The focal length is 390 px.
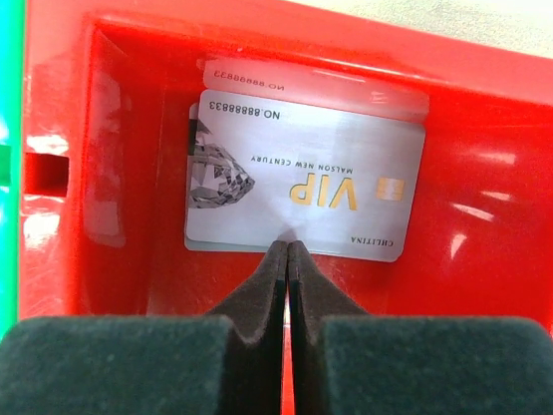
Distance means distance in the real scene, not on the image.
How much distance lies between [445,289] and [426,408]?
4.35 inches

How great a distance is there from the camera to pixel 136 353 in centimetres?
3.3

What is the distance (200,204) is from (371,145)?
0.215 ft

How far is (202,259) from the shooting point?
145 mm

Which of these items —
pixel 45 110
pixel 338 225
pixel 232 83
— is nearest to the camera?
pixel 45 110

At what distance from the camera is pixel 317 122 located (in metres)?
0.138

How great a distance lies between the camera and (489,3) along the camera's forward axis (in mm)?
148

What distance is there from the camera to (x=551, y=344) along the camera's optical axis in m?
0.032

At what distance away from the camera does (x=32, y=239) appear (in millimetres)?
66

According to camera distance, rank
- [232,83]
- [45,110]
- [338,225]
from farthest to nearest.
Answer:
[338,225] > [232,83] > [45,110]

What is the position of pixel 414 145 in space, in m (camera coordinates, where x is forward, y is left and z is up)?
(0.146, -0.052, 0.024)

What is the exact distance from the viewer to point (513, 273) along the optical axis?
0.102m

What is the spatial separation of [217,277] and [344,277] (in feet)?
0.163

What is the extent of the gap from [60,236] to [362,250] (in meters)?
0.112

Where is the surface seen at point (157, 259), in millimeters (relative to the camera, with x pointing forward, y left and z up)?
(142, 43, -19)

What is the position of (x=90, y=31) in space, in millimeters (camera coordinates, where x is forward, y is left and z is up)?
(62, 29, 28)

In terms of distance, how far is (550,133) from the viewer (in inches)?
3.69

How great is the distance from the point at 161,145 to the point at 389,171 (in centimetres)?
8.3

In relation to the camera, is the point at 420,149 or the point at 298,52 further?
the point at 420,149

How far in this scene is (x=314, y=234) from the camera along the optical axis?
14.9 centimetres

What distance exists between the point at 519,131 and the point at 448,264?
4.8 cm

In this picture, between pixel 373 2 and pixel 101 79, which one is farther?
pixel 373 2

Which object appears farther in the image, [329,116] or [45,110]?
[329,116]
